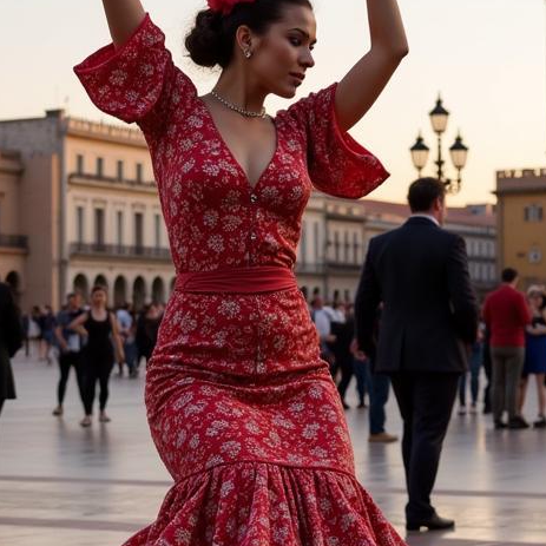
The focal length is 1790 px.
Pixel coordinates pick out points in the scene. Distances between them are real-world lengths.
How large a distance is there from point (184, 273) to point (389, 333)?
5.29 metres

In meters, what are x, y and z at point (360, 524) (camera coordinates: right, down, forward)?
(0.17, 0.49, 3.46)

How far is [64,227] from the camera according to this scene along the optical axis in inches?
3029

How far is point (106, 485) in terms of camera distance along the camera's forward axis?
37.3 ft

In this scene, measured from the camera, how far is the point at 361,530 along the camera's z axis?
3445 millimetres

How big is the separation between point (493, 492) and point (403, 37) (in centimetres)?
716

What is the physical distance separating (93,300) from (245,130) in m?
14.0

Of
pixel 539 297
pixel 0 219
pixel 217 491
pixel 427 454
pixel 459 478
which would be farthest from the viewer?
pixel 0 219

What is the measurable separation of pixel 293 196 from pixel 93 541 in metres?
4.89

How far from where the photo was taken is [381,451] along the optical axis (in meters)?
14.1

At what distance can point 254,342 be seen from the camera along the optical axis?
3.64m

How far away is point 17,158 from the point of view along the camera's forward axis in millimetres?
77280

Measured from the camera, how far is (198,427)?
353 centimetres

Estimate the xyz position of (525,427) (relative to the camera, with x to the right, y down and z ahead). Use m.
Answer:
(2.42, 1.48, 17.14)

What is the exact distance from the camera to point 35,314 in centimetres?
5094

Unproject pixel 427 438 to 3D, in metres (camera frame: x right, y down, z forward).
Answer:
(0.76, 0.81, 8.76)

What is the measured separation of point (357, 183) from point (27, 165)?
7444 cm

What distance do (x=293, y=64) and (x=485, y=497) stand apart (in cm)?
701

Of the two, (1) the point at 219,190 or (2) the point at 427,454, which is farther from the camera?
(2) the point at 427,454

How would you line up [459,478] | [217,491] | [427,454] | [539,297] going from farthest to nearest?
1. [539,297]
2. [459,478]
3. [427,454]
4. [217,491]

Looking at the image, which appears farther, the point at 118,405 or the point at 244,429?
the point at 118,405

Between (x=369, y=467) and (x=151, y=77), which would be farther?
(x=369, y=467)

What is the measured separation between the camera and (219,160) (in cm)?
367
